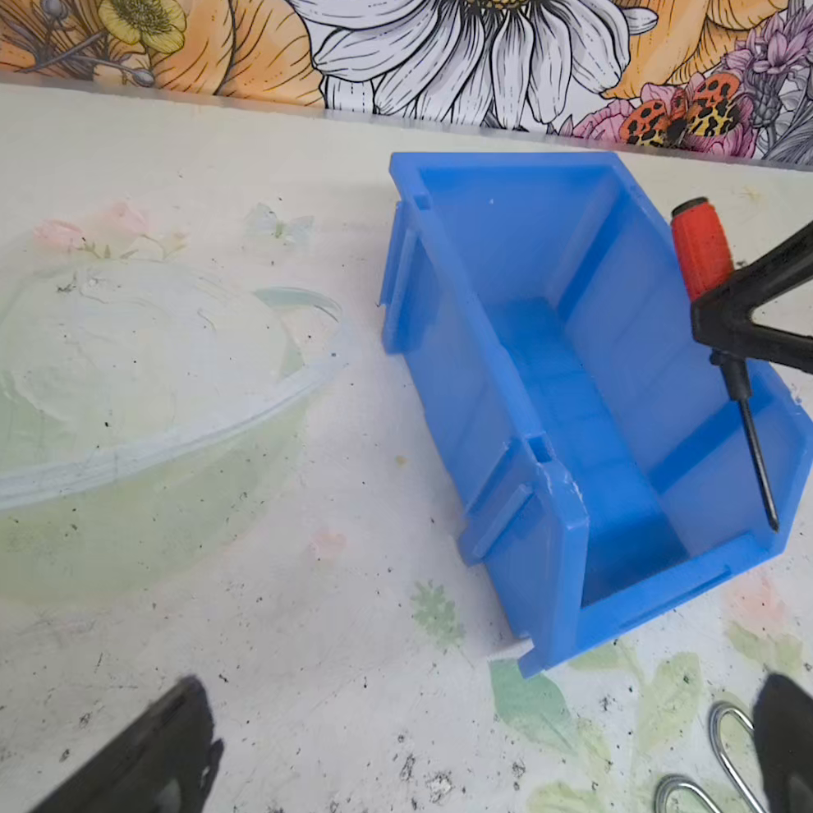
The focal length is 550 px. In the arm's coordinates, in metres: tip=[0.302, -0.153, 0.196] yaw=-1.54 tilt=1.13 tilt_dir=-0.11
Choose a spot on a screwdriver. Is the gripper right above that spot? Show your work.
Screwdriver: at (695, 218)
Spot straight below the gripper: (362, 795)
Offset right in the image ≈ 0.088 m
Offset up in the image ≈ 0.163 m
Image right, in the arm's axes = (cos(yaw), sin(yaw)) = (cos(-1.54), sin(-1.54)) = (0.031, -1.000)
Image up, in the arm's axes = (-sin(yaw), cos(yaw)) = (1.000, 0.031)
Move = offset right · image right + offset up · image up = 0.088 · (0.031, -1.000) + 0.163 · (1.000, 0.031) = (0.166, -0.083) m
Goal = tip + move = (0.302, -0.153) + (0.166, -0.083) = (0.468, -0.236) m
Length of the move = √(0.166² + (-0.083)²) = 0.186 m
Lined up (within 0.02 m)? 0.186 ≥ 0.02, so no
